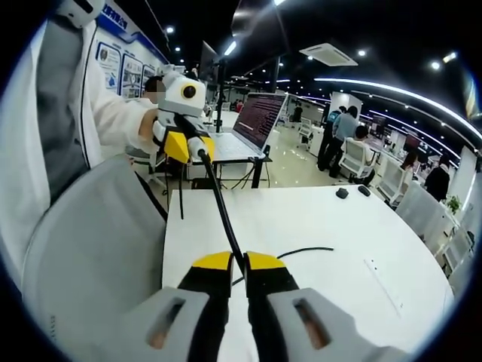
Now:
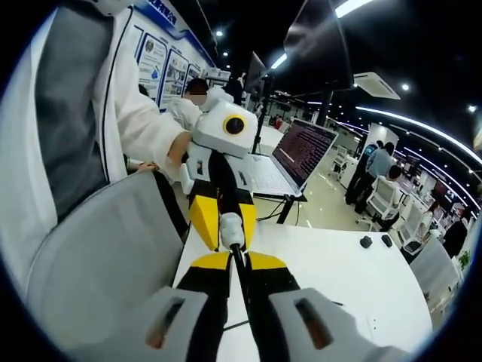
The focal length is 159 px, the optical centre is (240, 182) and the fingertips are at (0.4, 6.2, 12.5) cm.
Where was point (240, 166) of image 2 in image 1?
[197, 121]
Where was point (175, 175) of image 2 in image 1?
[147, 150]
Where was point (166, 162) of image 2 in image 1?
[139, 140]
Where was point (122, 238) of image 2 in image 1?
[106, 221]
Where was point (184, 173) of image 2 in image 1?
[156, 126]
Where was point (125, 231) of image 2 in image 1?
[108, 214]
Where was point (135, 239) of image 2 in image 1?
[118, 221]
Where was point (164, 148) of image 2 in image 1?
[135, 126]
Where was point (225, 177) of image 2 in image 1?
[187, 126]
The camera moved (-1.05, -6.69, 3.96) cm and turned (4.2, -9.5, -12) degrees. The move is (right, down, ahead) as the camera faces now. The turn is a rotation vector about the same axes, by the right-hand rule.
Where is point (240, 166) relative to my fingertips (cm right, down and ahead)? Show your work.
Same point in image 1: (197, 121)
Lens distortion: too large to triangulate
Depth by eye ≈ 21.3 cm
Right of the camera = (x - centre x) * depth / focal length = (240 - 240) * 21.3 / 159 = 0.0 cm
Down from the camera = (y - centre y) * depth / focal length = (166 - 182) * 21.3 / 159 = -2.1 cm
Offset = (right, down, depth) - fingertips = (0.0, -2.1, 21.3) - (0.4, 6.2, 12.5) = (-0.4, -8.3, 8.8) cm
Between the fingers? no
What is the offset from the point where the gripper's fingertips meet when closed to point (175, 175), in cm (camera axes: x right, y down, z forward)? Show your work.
Same point in image 1: (147, 150)
Lens distortion: too large to triangulate
Depth by eye ≈ 27.4 cm
Right of the camera ≈ -12.1 cm
Down from the camera ≈ -1.2 cm
Offset = (right, down, depth) - fingertips = (-12.1, -1.2, 27.4) - (0.4, 6.2, 12.5) = (-12.5, -7.4, 14.9) cm
Between the fingers? no
